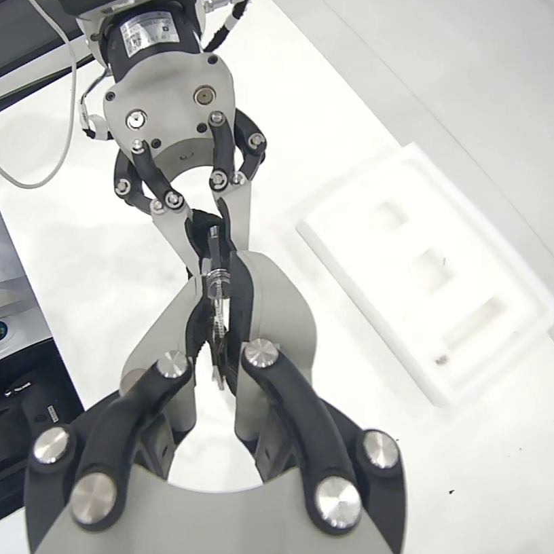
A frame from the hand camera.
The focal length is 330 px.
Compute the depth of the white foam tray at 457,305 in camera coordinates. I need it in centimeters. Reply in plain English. Looking through the camera, the white foam tray at 457,305 is about 41 cm away.
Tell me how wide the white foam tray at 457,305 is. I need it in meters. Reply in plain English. To fit around the white foam tray at 457,305, the fingers should spread 0.22 m.
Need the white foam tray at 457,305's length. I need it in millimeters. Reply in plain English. Based on the photo, the length of the white foam tray at 457,305 is estimated at 316 mm.
